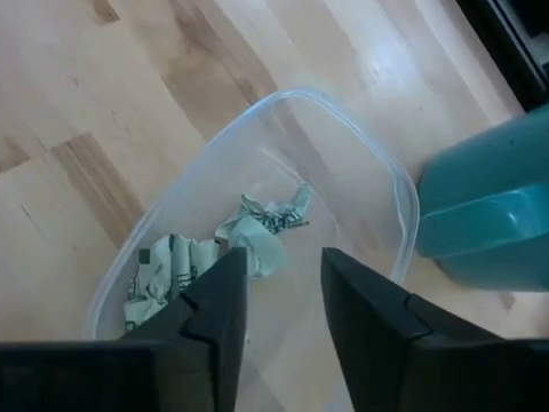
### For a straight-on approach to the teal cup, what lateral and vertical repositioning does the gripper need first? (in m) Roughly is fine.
right by 0.11 / up by 0.01

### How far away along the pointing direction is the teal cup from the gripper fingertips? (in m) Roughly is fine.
0.06

